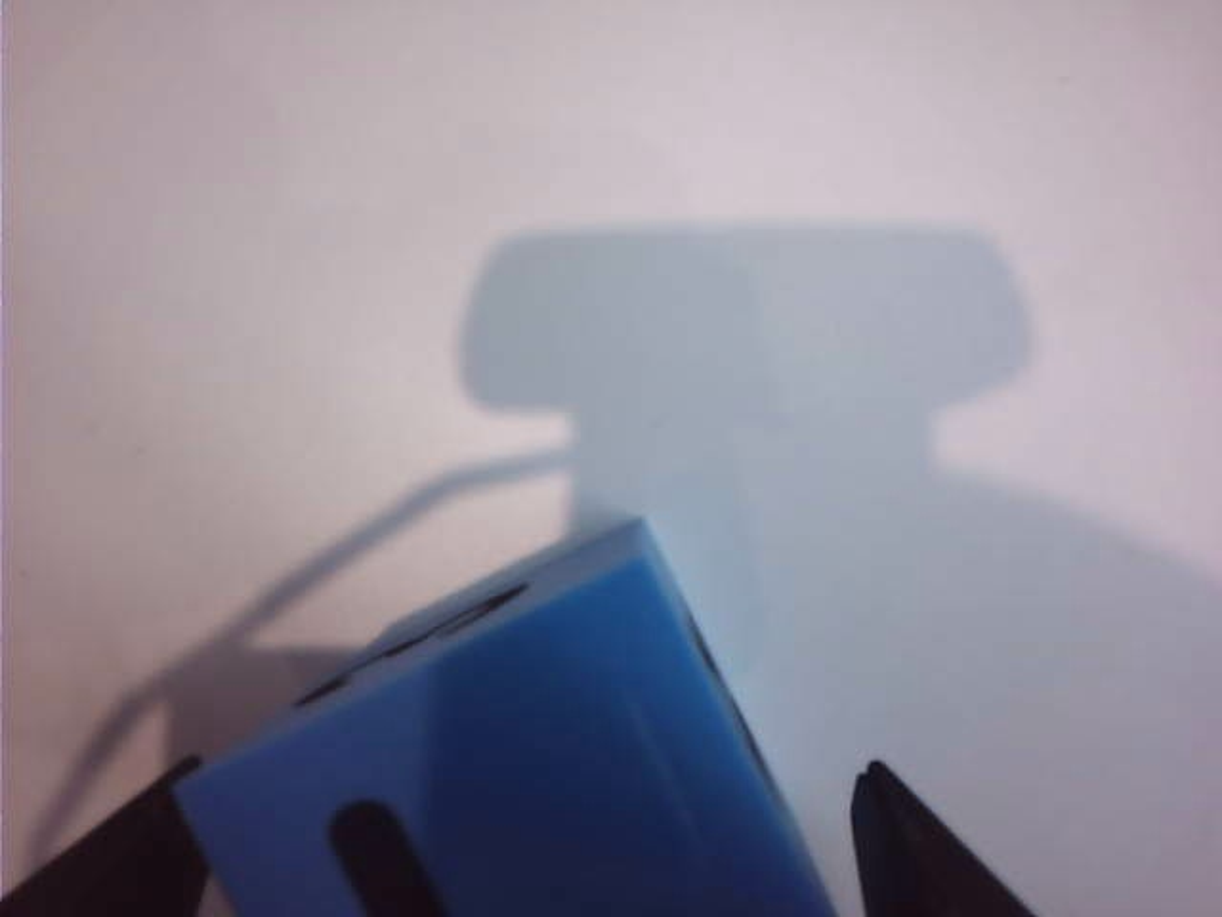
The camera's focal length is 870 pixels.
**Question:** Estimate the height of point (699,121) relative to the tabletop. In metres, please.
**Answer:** 0.000 m

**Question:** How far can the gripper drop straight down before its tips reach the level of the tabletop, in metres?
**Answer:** 0.036 m

